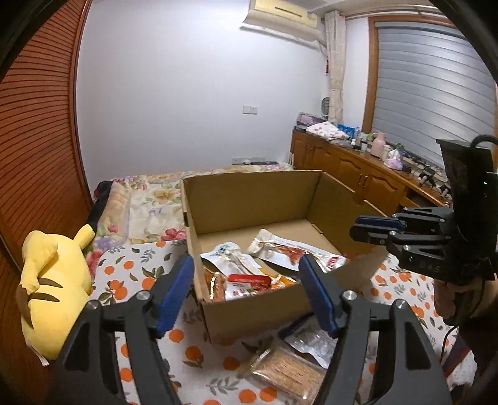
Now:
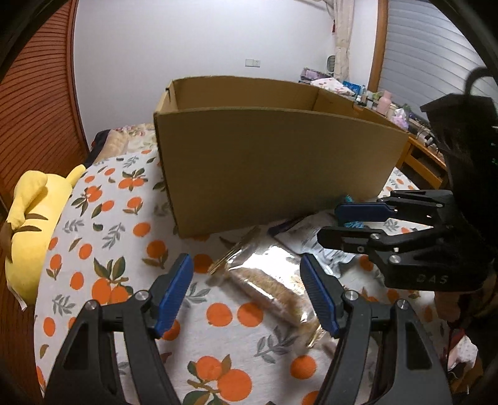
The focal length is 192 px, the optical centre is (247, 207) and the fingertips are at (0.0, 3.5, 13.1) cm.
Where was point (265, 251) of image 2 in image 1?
[280, 357]
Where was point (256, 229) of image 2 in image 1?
[271, 337]
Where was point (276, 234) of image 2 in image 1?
[285, 336]
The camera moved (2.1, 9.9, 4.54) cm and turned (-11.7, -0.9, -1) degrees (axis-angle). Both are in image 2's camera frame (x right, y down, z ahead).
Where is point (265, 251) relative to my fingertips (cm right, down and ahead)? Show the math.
In image 1: (280, 357)
Lens distortion: too large to triangulate
Depth ≈ 15.7 cm
Right of the camera = (x − centre x) × depth / focal length = (265 − 247) × 15.7 / 192 = 1.5 cm
Down from the camera = (y − centre y) × depth / focal length = (251 − 207) × 15.7 / 192 = 3.6 cm
From the fingertips = (right, down, depth) − fingertips = (1.5, 3.6, 15.7) − (0.0, 3.5, 13.1) = (1.5, 0.1, 2.6) cm
Between the fingers? no
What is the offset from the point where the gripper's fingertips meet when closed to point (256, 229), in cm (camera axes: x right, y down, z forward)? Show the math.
In image 1: (271, 337)
Lens distortion: too large to triangulate
Depth ≈ 18.1 cm
Right of the camera = (x − centre x) × depth / focal length = (256 − 247) × 18.1 / 192 = 0.8 cm
Down from the camera = (y − centre y) × depth / focal length = (229 − 207) × 18.1 / 192 = 2.1 cm
From the fingertips = (right, down, depth) − fingertips = (0.8, 2.1, 18.1) − (0.0, 3.5, 13.1) = (0.8, -1.4, 5.0) cm
Between the fingers? no
